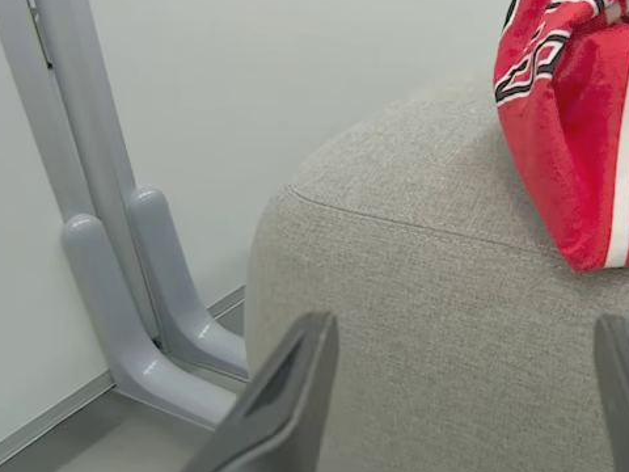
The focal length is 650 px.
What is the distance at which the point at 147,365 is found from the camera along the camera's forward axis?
0.631 metres

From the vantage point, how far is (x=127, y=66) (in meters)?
0.599

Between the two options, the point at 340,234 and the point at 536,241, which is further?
the point at 340,234

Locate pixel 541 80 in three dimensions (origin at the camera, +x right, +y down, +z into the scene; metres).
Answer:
(0.096, -0.066, 0.267)

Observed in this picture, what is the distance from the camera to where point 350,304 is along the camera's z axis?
0.343 metres

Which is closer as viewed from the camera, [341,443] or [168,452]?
[341,443]

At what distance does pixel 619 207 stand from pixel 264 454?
0.221 meters

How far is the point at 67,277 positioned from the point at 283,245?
0.286 metres

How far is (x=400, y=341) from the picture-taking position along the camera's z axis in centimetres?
32.4

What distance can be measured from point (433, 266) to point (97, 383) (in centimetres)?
43.4

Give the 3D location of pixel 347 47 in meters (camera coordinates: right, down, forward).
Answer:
(0.044, -0.229, 0.822)

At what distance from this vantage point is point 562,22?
0.890 ft

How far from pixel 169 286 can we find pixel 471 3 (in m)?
0.687

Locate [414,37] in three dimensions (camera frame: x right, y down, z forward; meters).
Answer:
(0.143, -0.280, 0.930)

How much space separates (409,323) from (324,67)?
0.533m

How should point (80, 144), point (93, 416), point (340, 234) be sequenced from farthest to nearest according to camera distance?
1. point (93, 416)
2. point (80, 144)
3. point (340, 234)

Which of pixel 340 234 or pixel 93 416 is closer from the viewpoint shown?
pixel 340 234

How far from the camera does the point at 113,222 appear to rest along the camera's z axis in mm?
616

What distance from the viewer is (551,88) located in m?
0.267

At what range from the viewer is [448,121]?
391 millimetres

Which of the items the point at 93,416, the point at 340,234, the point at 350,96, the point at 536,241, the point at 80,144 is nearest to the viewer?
the point at 536,241

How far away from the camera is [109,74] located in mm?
588

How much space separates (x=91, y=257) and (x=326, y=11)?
1.276 feet
